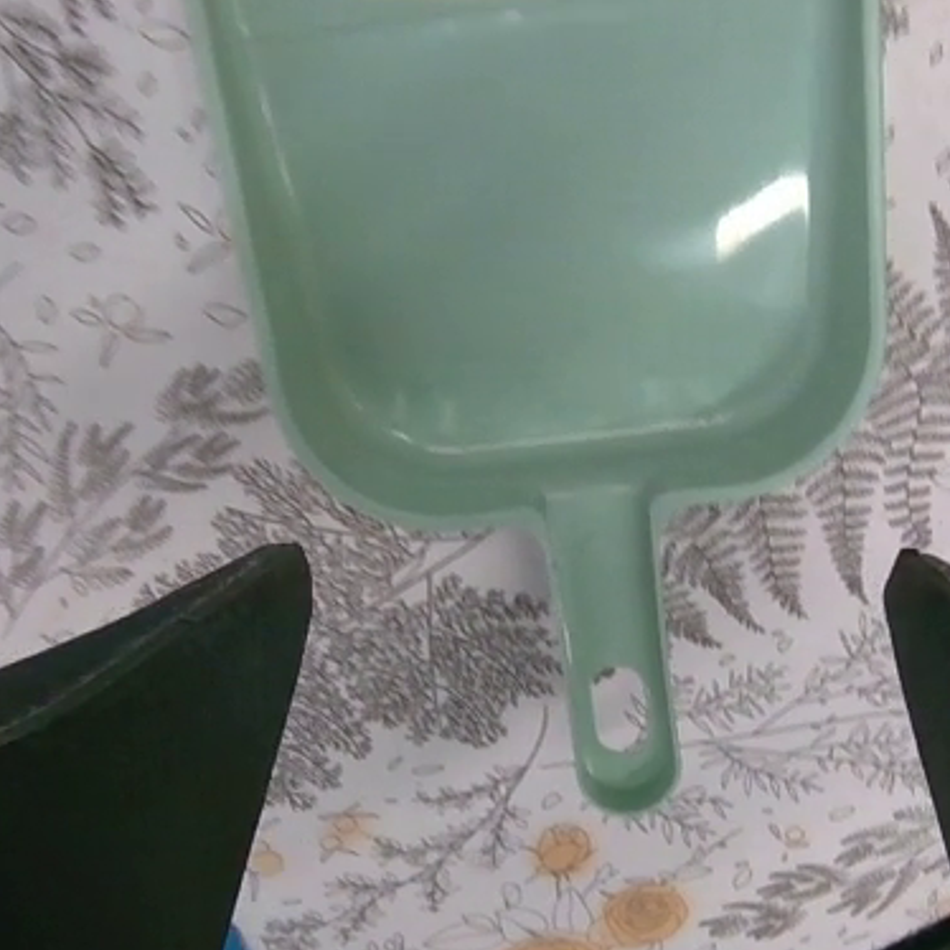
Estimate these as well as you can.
1. I want to know the distance between the gripper fingertips and the mint dustpan at pixel 557,171. Give it in inches. Answer in JSON.
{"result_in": 5}
